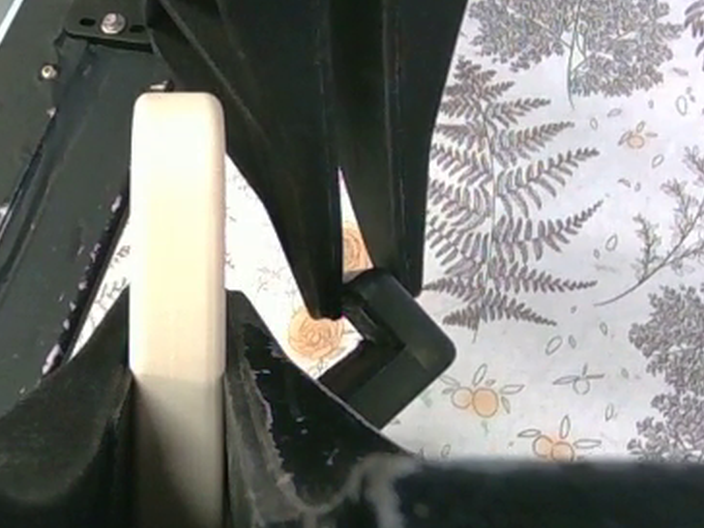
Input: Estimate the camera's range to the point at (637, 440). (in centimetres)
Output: Maybe 38 centimetres.
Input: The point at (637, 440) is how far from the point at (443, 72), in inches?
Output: 11 inches or so.
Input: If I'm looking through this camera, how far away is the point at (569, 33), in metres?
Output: Its depth is about 0.48 metres.
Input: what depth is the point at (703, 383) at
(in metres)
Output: It's about 0.39 metres away.
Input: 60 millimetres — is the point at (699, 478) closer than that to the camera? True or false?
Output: True
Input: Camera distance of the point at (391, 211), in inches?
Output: Estimated at 7 inches.
